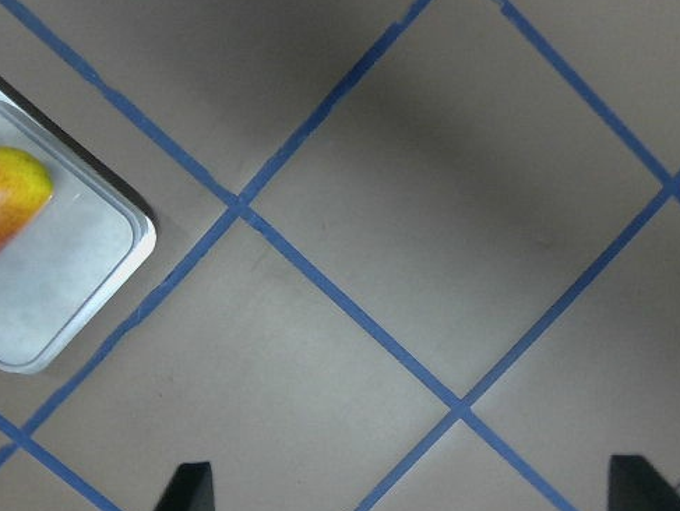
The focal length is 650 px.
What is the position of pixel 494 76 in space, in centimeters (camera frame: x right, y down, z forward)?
(11.4, -13.2, 46.8)

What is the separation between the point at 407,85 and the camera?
465 mm

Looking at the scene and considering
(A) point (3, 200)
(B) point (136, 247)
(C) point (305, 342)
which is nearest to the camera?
(A) point (3, 200)

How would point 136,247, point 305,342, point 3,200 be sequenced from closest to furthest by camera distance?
point 3,200, point 136,247, point 305,342

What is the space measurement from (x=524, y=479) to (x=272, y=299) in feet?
0.819

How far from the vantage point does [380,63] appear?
1.511 ft

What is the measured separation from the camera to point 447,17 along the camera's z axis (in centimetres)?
45.9

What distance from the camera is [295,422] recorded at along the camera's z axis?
1.646 feet

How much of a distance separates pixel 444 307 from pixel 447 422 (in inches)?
3.65

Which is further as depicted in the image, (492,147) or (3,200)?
(492,147)

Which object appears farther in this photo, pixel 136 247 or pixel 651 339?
pixel 651 339

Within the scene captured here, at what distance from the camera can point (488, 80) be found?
46.8 cm

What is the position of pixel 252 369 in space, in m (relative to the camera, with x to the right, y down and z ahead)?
(-0.066, 0.086, 0.492)

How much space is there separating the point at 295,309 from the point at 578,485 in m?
0.272

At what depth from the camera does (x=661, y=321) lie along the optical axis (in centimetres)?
50.8

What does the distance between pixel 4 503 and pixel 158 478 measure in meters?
0.115

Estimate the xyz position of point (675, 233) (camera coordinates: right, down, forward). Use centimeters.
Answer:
(26.2, -1.7, 49.8)

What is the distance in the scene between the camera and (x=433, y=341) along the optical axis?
49.8 centimetres

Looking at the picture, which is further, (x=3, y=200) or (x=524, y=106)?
(x=524, y=106)

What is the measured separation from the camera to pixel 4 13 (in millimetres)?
439

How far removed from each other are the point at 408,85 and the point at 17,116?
10.53 inches

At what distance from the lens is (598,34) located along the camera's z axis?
46.9 centimetres

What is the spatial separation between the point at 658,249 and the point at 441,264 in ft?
0.566
